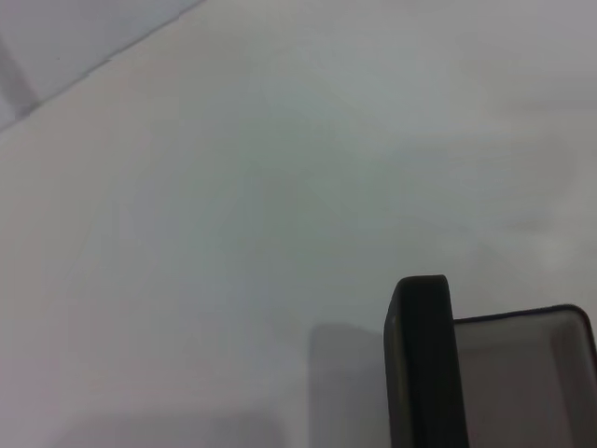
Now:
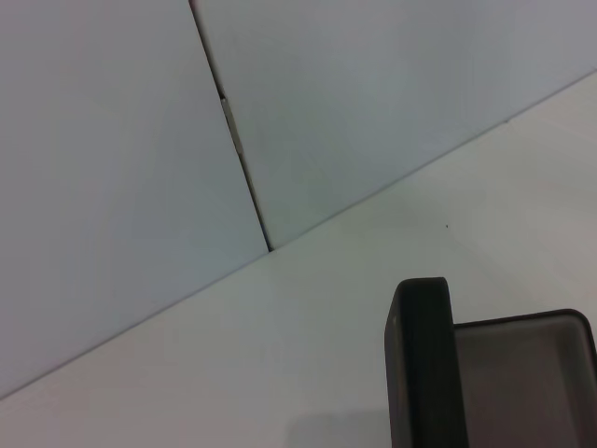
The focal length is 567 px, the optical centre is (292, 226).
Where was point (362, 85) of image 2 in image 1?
out of view
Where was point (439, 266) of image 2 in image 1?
[225, 125]
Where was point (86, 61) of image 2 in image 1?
out of view
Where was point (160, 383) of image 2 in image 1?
out of view
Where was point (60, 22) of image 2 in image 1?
out of view
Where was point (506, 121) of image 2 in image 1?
out of view
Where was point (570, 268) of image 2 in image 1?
[373, 109]
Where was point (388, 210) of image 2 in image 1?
[161, 57]
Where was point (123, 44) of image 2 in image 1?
out of view
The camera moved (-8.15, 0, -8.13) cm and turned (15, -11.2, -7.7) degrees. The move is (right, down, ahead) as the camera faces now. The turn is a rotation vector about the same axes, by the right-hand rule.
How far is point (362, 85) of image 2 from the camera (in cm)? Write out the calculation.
In image 1: out of view, so can't triangulate
Depth ≈ 40.6 cm
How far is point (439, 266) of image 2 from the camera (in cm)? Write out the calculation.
In image 1: (225, 125)
Lens distortion: small
Without the rotation = (225, 125) rotated by (-15, 11.2, 7.7) degrees = (341, 274)
Shift in x = 341 - 439 = -98 px
Pixels from centre = 341 - 292 = 49 px
Depth = (focal length × move right - pixels from centre × move ahead) / shift = (567 × (-8.15) - 49 × (-8.13)) / (-98) = (-4621.05 - (-398.37)) / (-98) = -4222.68 / (-98) = 43.1 cm
